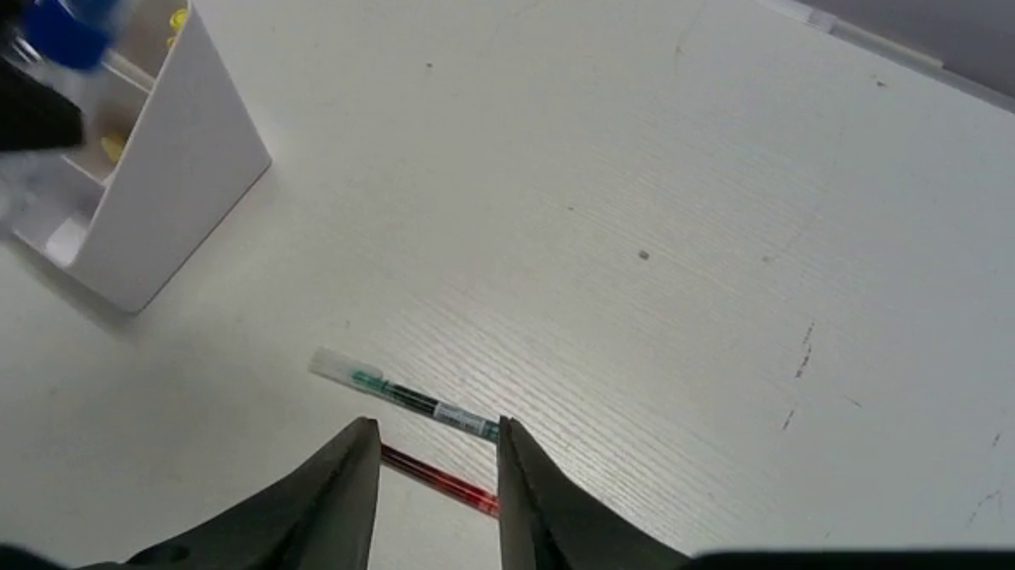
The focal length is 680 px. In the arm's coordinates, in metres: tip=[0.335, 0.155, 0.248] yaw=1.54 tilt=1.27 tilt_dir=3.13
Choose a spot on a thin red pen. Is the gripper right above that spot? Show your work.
Thin red pen: pixel (421, 471)
Where the gripper would land: (489, 548)
Gap right in the image ≈ -0.037 m
Gap up in the image ≈ 0.041 m
Image right, in the arm's axes = (cos(yaw), sin(yaw)) = (cos(1.54), sin(1.54)) = (0.031, 1.000)
Image up, in the arm's axes = (-sin(yaw), cos(yaw)) = (-1.000, 0.031)
Move = gap right * image right + gap up * image up = -0.037 * (0.031, 1.000) + 0.041 * (-1.000, 0.031) = (-0.042, -0.036) m
Target = tip + move = (0.335, 0.155) + (-0.042, -0.036) = (0.293, 0.119) m
Distance to move = sqrt((-0.042)^2 + (-0.036)^2) = 0.055 m
Lined up (within 0.02 m)? 0.055 >= 0.02, so no
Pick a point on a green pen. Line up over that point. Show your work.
Green pen: pixel (364, 376)
Where the gripper would land: (489, 548)
Gap right in the image ≈ -0.073 m
Gap up in the image ≈ 0.099 m
Image right, in the arm's axes = (cos(yaw), sin(yaw)) = (cos(1.54), sin(1.54)) = (0.031, 1.000)
Image up, in the arm's axes = (-sin(yaw), cos(yaw)) = (-1.000, 0.031)
Move = gap right * image right + gap up * image up = -0.073 * (0.031, 1.000) + 0.099 * (-1.000, 0.031) = (-0.101, -0.070) m
Target = tip + move = (0.335, 0.155) + (-0.101, -0.070) = (0.234, 0.085) m
Distance to move = sqrt((-0.101)^2 + (-0.070)^2) = 0.123 m
Lined up already (within 0.02 m)? 0.123 >= 0.02, so no
